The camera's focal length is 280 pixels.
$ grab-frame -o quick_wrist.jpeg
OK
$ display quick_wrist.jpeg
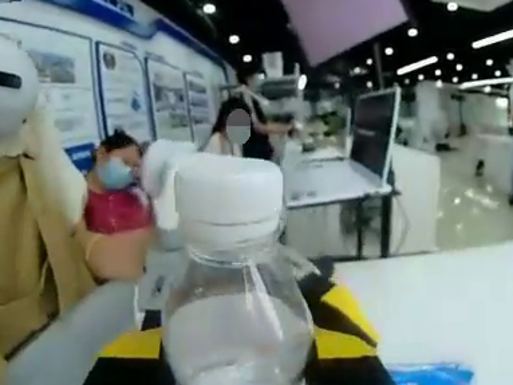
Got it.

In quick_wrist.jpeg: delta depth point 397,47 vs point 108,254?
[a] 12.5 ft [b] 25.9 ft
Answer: a
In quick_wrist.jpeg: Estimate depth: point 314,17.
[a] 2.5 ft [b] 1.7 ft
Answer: a
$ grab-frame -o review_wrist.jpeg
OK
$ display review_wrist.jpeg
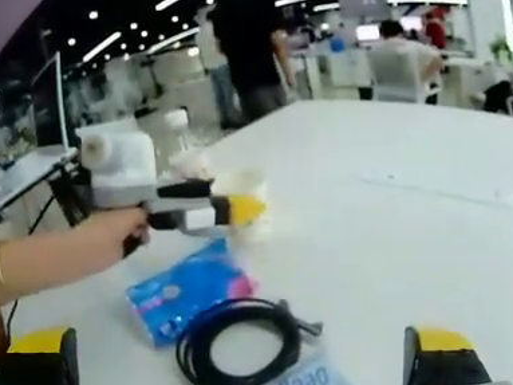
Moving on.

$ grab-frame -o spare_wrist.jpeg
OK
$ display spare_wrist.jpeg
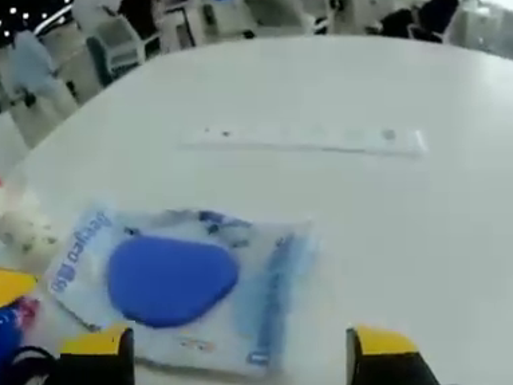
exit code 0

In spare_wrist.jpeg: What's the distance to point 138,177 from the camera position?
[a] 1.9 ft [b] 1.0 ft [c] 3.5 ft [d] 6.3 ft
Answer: b
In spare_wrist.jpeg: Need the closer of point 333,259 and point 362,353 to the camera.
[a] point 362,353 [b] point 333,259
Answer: a
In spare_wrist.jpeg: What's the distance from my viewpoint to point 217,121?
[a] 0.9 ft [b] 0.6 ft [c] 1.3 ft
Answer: c
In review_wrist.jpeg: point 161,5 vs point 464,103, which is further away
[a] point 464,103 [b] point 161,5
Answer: b
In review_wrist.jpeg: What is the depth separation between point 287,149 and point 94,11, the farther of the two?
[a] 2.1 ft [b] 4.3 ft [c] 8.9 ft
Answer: c
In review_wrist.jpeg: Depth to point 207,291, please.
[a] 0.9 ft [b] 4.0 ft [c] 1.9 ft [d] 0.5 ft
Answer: a
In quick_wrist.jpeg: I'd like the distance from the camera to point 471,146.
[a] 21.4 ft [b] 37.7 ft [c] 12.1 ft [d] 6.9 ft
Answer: c
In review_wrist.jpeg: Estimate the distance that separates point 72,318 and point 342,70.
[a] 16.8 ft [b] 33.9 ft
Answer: a
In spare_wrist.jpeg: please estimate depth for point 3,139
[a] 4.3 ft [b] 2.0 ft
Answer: a
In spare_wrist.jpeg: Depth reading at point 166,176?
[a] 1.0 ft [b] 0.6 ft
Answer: a
